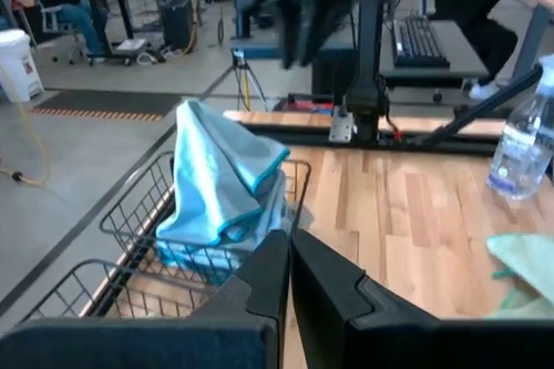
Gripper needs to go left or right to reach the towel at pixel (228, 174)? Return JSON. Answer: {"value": "left"}
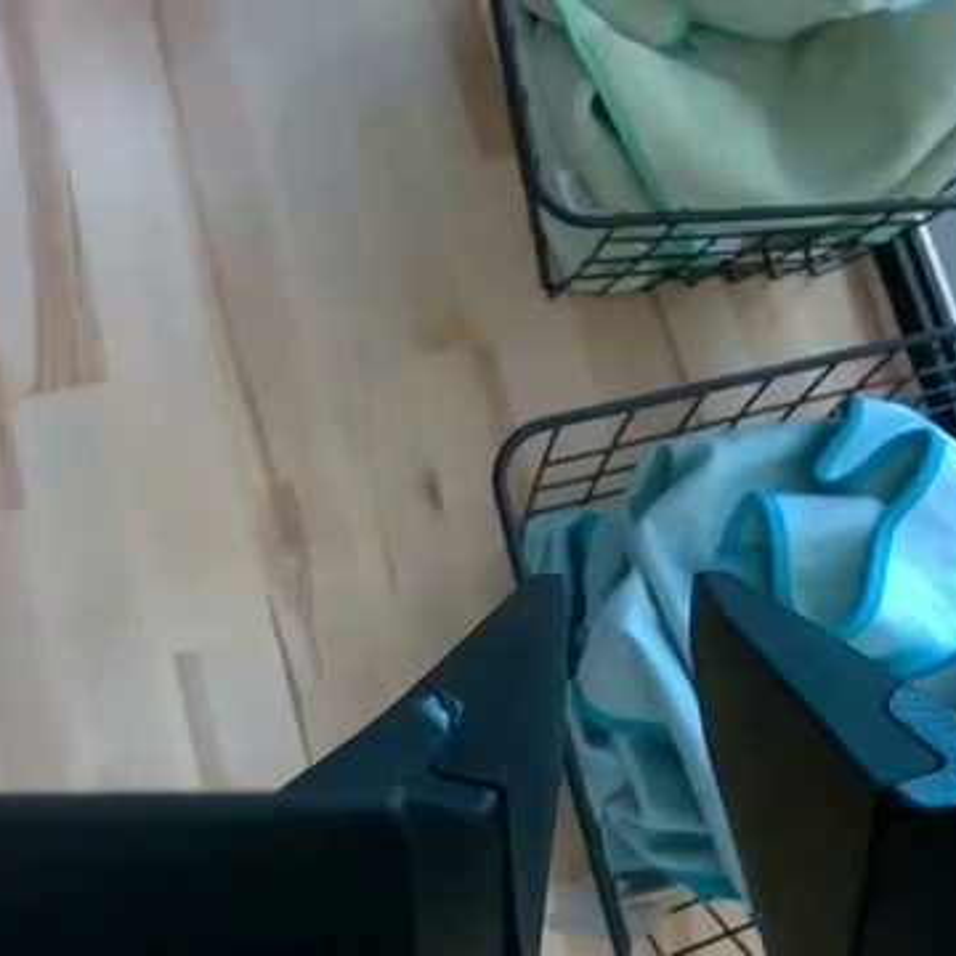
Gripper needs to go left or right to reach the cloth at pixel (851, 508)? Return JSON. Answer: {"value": "right"}
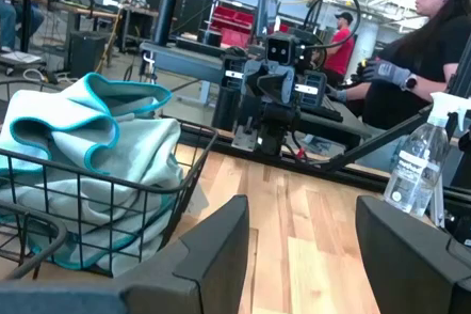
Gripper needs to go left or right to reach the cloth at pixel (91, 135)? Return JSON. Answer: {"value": "left"}
